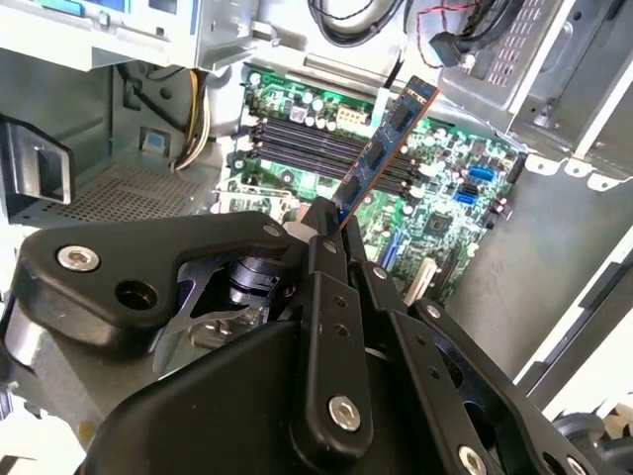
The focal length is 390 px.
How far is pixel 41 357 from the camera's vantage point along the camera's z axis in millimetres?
68

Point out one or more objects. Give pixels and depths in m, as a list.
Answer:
- ram (382, 148): 0.142 m

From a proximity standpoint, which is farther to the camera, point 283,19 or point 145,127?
point 145,127

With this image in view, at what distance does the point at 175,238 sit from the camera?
8.7 cm

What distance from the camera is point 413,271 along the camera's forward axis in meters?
0.39

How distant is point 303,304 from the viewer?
9.4 cm

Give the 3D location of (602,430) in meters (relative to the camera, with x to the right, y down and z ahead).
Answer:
(0.388, 0.262, 0.524)

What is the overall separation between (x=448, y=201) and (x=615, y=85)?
7.16 inches

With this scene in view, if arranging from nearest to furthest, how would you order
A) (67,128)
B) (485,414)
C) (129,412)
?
(129,412)
(485,414)
(67,128)

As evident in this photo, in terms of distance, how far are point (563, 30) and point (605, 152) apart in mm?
111

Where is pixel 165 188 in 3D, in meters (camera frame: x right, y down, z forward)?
(-0.114, -0.037, 0.298)

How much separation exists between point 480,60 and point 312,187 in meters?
0.17

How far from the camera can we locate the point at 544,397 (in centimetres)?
25.2

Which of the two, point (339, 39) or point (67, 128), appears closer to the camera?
point (67, 128)

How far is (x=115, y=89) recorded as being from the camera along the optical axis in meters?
0.32

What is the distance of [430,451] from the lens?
6.4cm

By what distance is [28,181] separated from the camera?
7.92 inches

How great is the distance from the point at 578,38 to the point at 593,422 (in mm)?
493
